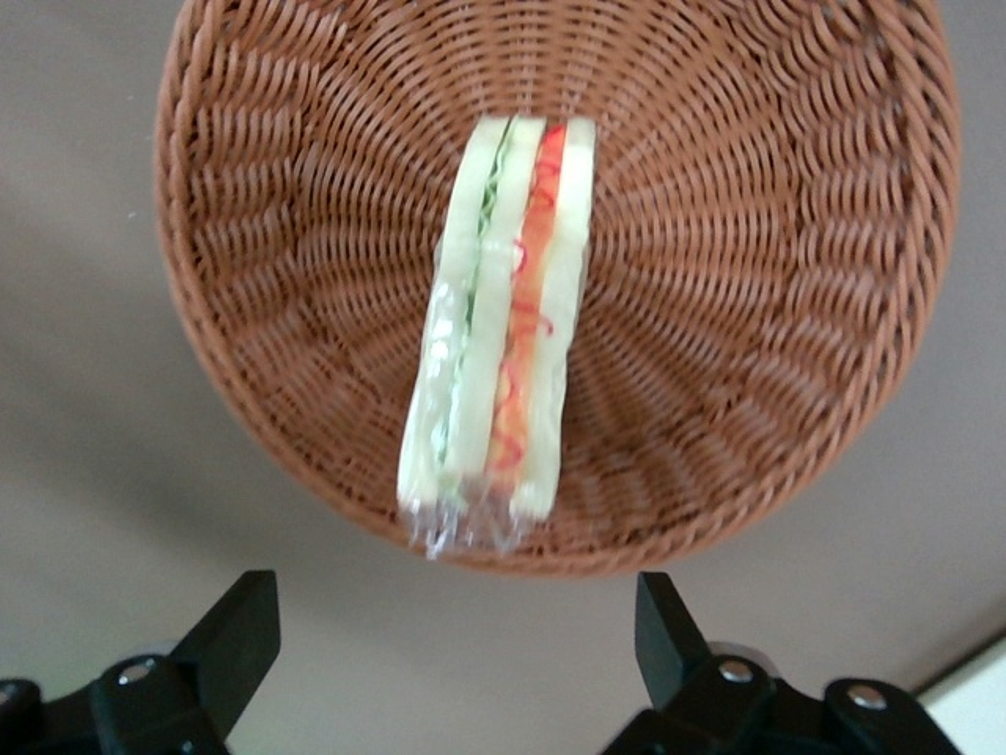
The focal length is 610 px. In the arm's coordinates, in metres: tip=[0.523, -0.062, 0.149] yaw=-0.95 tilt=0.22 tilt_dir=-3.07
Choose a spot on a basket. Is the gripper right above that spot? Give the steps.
Basket: at (739, 315)
Spot straight below the gripper: (476, 530)
Error right in the picture ~ 0.101 m
Error up in the picture ~ 0.042 m
Picture right, in the arm's axes = (cos(yaw), sin(yaw)) = (cos(-0.95), sin(-0.95)) = (0.582, -0.813)
Picture up, in the arm's axes = (-sin(yaw), cos(yaw)) = (0.813, 0.582)
Move = error right * picture right + error up * picture up = 0.101 * (0.582, -0.813) + 0.042 * (0.813, 0.582) = (0.093, -0.058) m
New position = tip + move = (0.523, -0.062) + (0.093, -0.058) = (0.616, -0.120) m
Distance to move = sqrt(0.093**2 + (-0.058)**2) = 0.110 m
Lined up (within 0.02 m)? 0.110 >= 0.02, so no
